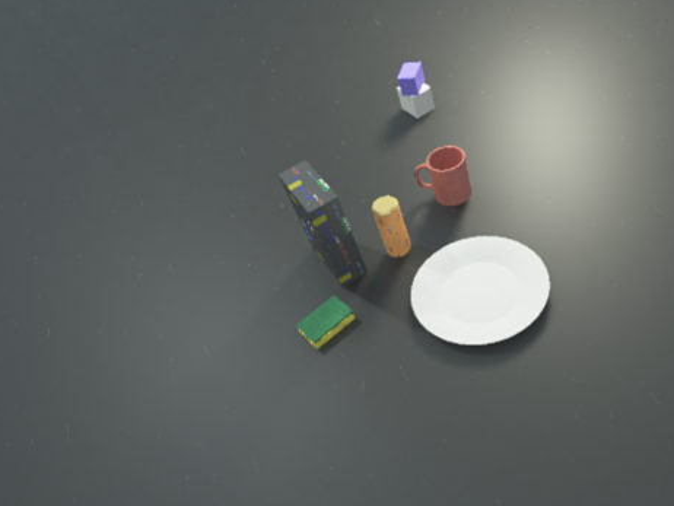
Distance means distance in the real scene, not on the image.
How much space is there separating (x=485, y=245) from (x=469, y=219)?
0.103 m

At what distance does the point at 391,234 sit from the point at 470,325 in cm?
25.4

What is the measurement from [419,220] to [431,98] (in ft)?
1.364

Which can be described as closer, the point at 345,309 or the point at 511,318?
the point at 511,318

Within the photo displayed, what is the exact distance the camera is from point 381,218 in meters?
1.281

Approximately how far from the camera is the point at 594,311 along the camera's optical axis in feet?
3.707

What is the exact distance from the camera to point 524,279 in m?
1.215

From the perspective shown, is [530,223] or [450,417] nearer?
[450,417]

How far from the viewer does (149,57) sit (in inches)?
94.57

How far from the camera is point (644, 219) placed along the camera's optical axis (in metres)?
1.235

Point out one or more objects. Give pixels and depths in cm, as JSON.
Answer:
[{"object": "mug", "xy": [448, 181], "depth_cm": 137.1}, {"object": "sponge", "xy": [326, 321], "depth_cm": 127.2}, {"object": "block", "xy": [417, 102], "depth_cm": 165.1}, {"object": "plate", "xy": [480, 290], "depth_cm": 123.3}]

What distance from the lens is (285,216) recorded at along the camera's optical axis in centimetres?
156.5

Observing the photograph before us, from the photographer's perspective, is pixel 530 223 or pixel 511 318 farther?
pixel 530 223

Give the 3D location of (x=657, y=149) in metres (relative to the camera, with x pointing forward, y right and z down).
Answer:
(1.351, 0.691, -0.224)

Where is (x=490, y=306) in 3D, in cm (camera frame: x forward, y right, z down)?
(120.0, 28.9, 10.2)

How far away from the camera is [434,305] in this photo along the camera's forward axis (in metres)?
1.237

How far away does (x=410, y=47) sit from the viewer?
6.344 ft

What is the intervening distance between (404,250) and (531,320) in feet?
1.058
